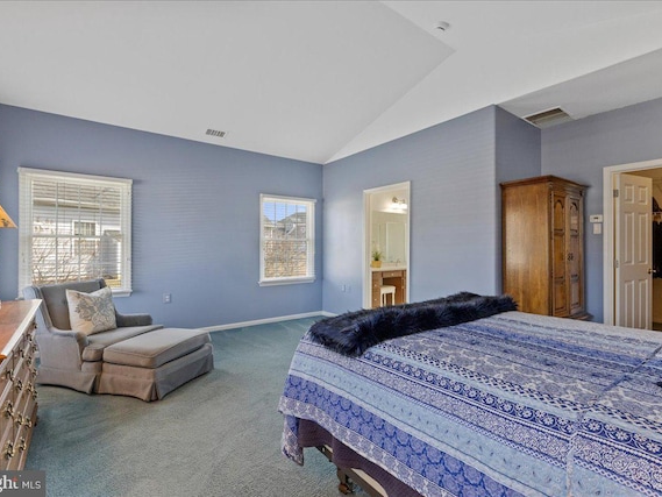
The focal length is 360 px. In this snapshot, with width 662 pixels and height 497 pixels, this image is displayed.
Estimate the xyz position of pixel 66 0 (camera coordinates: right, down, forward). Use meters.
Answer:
(-2.02, -1.90, 2.78)

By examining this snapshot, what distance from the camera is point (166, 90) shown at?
398cm

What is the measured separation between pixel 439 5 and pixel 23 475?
3825 millimetres

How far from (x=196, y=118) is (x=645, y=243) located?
5687 mm

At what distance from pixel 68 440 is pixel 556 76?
16.1 ft

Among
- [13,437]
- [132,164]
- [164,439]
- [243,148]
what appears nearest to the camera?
[13,437]

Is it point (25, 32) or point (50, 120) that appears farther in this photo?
point (50, 120)

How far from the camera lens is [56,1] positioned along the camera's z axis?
2.78m

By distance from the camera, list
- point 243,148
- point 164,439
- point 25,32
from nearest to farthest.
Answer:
point 164,439
point 25,32
point 243,148

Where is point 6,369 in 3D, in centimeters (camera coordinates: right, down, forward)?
(-137, 51, 154)

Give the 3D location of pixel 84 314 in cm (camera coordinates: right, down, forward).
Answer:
(-229, 62, 337)

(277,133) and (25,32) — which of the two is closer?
(25,32)

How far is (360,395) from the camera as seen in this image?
151 cm

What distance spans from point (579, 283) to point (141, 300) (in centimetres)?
534

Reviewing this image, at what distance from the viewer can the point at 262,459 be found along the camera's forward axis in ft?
7.09

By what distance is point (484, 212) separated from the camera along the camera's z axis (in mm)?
4011

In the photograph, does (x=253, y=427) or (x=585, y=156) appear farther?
(x=585, y=156)

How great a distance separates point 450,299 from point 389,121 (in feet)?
10.4

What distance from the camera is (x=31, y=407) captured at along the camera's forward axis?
2352mm

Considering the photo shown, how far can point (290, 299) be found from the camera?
19.8 ft

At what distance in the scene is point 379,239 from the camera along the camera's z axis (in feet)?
21.4

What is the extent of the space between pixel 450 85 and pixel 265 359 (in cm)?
365

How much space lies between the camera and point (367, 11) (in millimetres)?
3094
